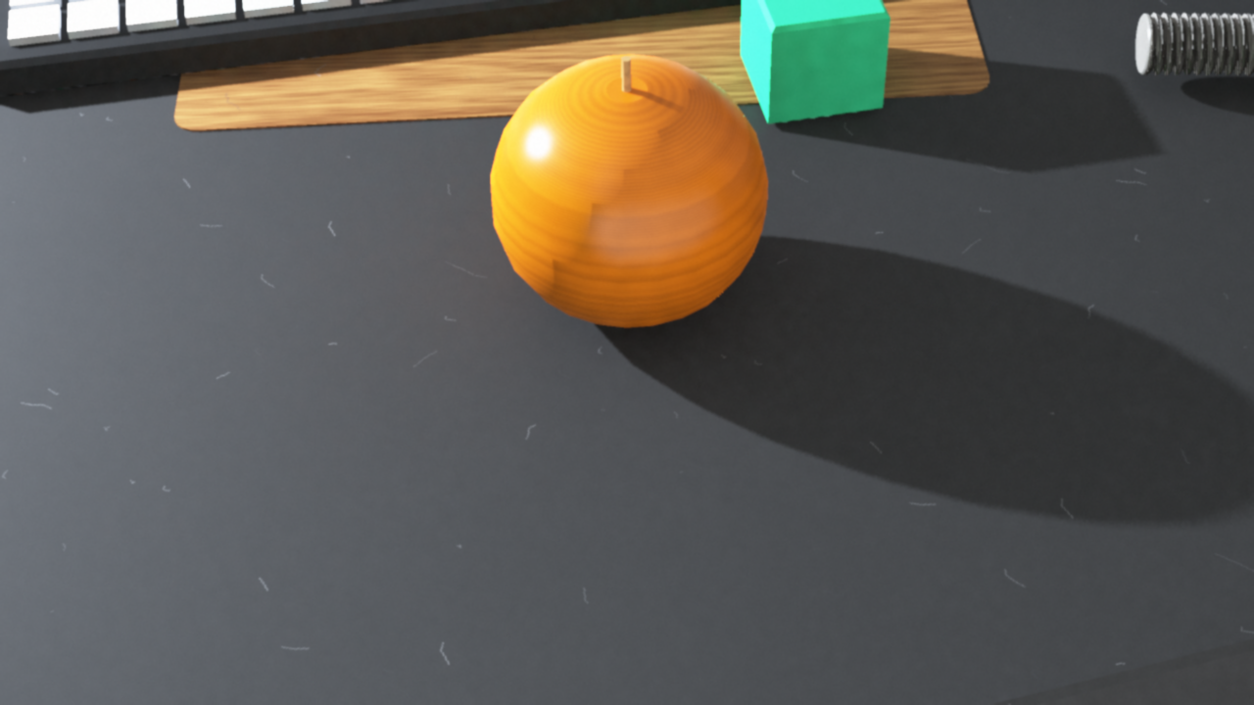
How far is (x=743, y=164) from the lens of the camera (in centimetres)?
54.0

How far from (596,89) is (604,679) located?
15.8 centimetres

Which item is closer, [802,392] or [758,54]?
[802,392]

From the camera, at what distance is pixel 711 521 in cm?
52.3

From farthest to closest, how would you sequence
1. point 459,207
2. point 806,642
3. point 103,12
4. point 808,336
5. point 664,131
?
point 103,12, point 459,207, point 808,336, point 664,131, point 806,642

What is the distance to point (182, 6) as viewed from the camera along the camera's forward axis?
668mm

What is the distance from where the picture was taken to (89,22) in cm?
65.8

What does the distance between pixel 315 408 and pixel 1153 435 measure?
22.8 cm

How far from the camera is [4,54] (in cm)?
65.1

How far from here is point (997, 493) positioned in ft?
1.733

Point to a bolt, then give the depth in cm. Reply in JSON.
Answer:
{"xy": [1195, 44], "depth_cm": 63.3}

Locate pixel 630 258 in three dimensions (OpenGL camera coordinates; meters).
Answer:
(0.001, 0.025, -0.530)

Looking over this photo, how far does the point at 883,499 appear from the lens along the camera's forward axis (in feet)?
1.730

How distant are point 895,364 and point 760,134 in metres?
0.108

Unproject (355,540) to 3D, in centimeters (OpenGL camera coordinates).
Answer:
(-7.0, -4.9, -52.1)

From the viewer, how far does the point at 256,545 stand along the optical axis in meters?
0.520

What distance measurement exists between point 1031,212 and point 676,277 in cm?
13.2

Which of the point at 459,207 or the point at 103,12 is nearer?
the point at 459,207
